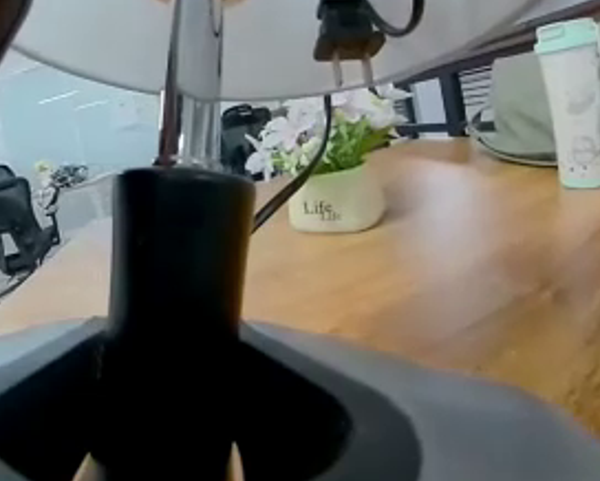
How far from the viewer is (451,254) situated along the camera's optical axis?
341 mm

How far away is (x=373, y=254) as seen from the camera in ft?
1.225

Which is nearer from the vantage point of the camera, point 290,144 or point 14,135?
point 290,144

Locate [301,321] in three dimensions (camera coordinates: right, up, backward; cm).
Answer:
(0.2, -6.3, -27.9)

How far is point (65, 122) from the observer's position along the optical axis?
310.6 cm

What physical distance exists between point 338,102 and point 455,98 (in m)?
0.805

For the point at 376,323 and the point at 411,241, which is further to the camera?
the point at 411,241

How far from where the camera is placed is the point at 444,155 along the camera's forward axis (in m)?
0.740

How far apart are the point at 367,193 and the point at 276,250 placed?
13.2 centimetres

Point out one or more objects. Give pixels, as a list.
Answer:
- plug [345, 23]
- chrome rod [184, 69]

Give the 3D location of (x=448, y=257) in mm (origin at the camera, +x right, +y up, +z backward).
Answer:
(142, -19, -337)

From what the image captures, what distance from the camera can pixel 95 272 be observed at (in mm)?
413

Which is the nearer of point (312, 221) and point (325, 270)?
point (325, 270)

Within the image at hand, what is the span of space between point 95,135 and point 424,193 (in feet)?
12.771

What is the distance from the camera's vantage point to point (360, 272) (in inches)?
13.45

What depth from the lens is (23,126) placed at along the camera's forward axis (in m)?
2.931

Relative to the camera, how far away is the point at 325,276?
13.54 inches

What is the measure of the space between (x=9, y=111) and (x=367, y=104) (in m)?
4.518
